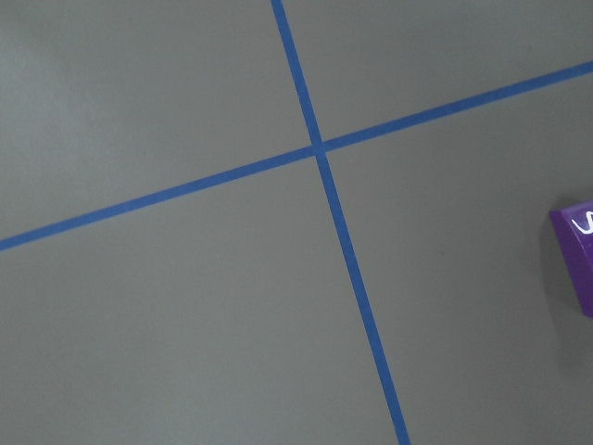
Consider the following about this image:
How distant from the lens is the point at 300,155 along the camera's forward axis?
394mm

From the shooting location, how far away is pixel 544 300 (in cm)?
37.3

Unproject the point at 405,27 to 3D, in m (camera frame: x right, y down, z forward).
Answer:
(0.098, -0.180, 0.391)

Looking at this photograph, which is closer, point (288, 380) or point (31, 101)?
point (288, 380)

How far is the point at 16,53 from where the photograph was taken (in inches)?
16.58

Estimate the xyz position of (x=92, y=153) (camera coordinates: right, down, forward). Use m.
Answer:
(-0.195, -0.068, 0.411)

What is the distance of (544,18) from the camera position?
0.38 metres

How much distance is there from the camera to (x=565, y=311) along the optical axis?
0.37 m

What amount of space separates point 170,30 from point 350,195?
0.23 metres

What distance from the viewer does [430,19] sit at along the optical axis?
390 mm

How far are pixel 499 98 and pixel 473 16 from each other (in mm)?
79

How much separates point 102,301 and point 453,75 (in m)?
0.38

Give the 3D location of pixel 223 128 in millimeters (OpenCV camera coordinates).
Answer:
(-68, -90, 401)

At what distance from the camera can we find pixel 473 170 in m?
0.38

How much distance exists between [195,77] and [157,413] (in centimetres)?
31.3

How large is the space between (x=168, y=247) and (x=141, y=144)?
10.2 cm

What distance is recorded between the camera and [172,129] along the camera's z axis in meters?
0.41

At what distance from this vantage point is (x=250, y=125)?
1.310ft

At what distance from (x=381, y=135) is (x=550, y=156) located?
0.487 feet

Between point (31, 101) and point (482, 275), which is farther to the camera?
point (31, 101)

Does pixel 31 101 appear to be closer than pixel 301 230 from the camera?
No
